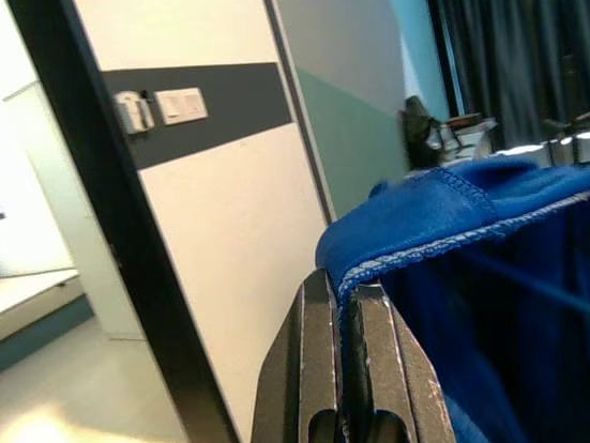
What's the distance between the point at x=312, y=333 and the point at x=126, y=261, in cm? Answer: 98.6 cm
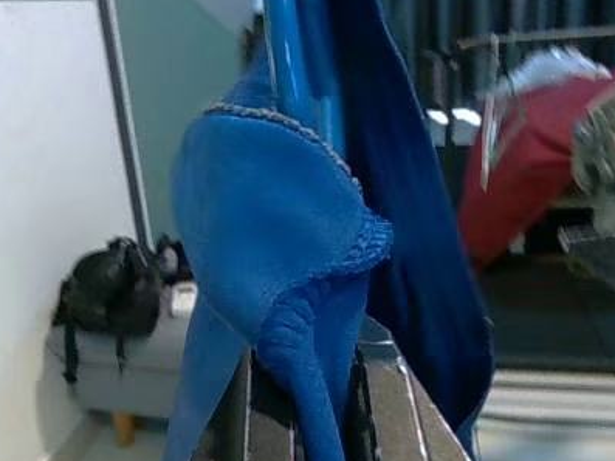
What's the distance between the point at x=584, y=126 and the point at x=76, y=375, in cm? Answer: 102.4 cm
